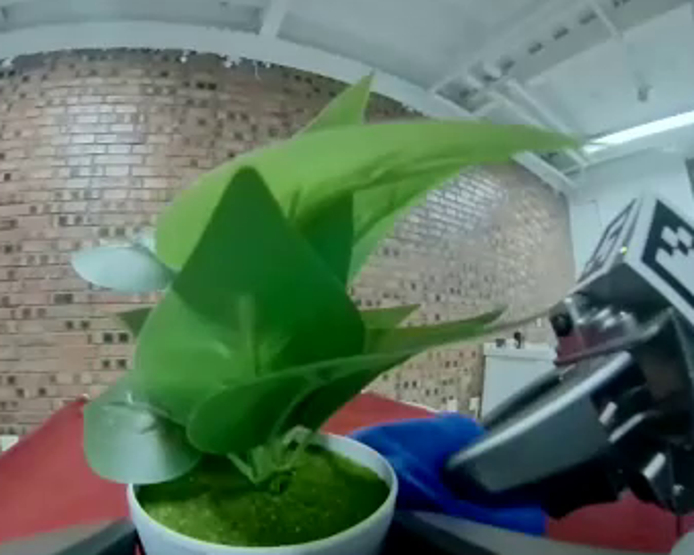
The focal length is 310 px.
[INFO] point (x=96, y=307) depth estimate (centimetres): 128.9
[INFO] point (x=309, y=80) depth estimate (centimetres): 228.9
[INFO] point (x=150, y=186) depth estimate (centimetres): 155.9
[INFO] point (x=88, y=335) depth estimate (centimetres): 123.6
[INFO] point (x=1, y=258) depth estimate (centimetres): 105.7
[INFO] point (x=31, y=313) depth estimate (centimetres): 109.6
